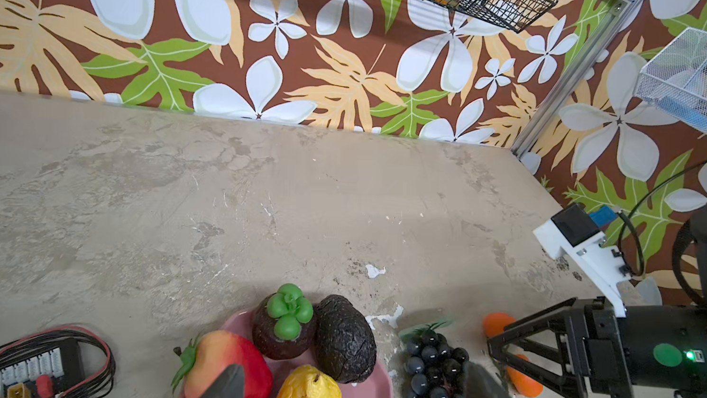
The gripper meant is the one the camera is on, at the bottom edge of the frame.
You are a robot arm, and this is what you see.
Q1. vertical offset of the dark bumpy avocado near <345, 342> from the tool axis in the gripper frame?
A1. Down: 15.2 centimeters.

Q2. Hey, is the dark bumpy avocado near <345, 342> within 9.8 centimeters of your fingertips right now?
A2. Nope.

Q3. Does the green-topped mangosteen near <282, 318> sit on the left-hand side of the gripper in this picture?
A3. Yep.

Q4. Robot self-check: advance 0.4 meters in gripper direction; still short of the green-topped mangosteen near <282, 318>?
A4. Nope.

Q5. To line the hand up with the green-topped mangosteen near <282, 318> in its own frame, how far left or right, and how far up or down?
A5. Left: 6.5 centimeters, then down: 12.8 centimeters.

